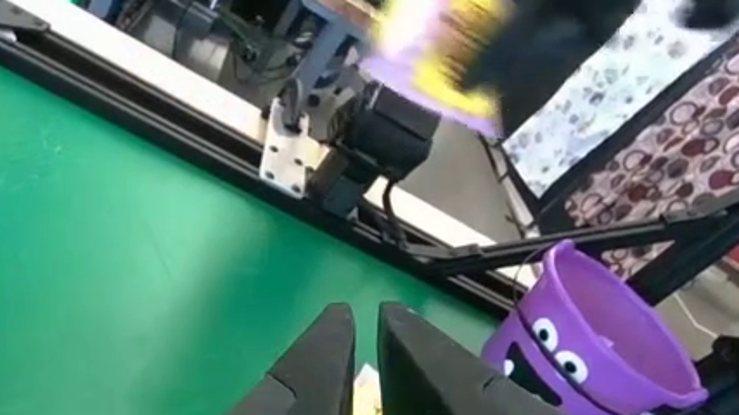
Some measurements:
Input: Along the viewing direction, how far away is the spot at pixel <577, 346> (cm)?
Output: 45.6cm.
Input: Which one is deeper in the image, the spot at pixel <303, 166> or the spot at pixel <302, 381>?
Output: The spot at pixel <303, 166>.
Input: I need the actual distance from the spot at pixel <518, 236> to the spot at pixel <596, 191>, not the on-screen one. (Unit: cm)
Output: 59.9cm.
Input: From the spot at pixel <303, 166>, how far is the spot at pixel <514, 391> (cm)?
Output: 55.3cm.
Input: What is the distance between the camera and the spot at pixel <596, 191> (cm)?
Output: 354.9cm.
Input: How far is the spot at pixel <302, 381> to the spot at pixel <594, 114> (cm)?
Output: 397.8cm.
